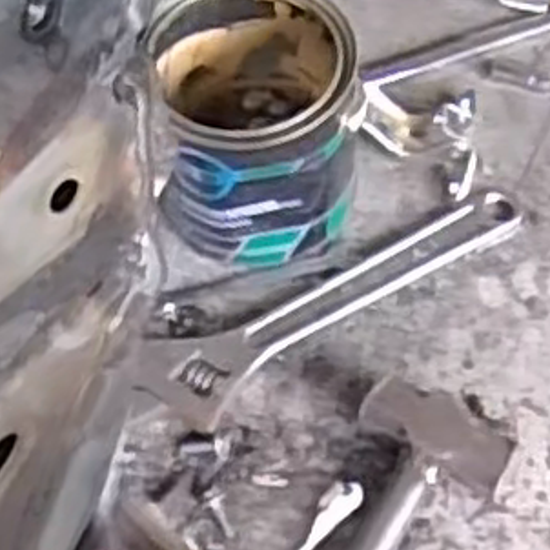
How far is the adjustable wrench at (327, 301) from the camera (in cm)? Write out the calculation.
Opposite edges: (133, 390), (522, 220)
True size parallel to the image plane ~ 31.7 cm
Size in the image = sqrt((522 - 133)**2 + (390 - 220)**2) = 425 px
Focal length ~ 1220 px
Depth = focal length * true size / size in the image = 1220 * 31.7 / 425 = 91.0 cm
